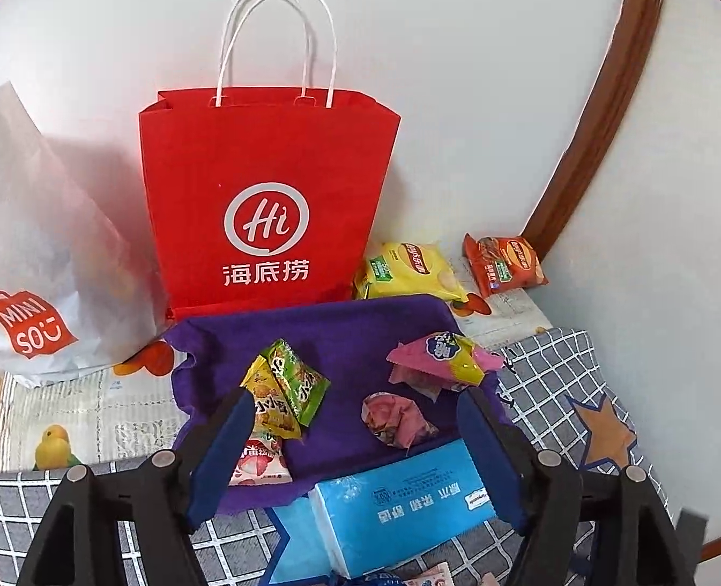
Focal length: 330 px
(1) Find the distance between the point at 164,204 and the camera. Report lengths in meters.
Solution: 0.247m
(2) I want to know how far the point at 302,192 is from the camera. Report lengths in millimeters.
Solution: 299mm
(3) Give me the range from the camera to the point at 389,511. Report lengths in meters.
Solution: 0.221m
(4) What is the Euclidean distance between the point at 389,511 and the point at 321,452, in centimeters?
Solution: 10.0cm
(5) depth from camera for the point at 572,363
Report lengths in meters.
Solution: 0.476m
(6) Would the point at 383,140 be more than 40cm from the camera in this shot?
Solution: No
